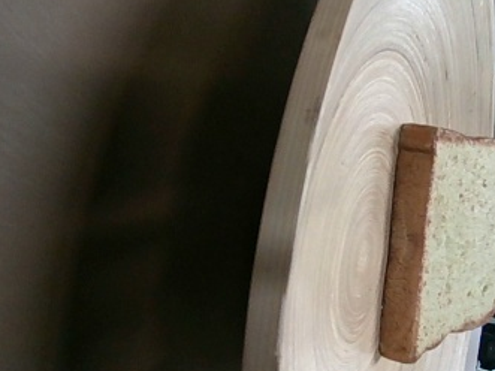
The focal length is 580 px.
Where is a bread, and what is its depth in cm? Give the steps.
Location: (453, 238)
Edge pixels: (446, 337), (467, 136)
Size in the image = sqrt((467 - 446)**2 + (337 - 136)**2) = 202 px
Physical size ~ 10.2 cm
Depth = focal length * physical size / size in the image = 580 * 10.2 / 202 = 29.3 cm
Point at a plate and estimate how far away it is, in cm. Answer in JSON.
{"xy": [374, 69], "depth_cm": 21.7}
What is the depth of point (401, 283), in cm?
27.1
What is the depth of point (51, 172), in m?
0.112
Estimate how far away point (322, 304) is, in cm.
20.7
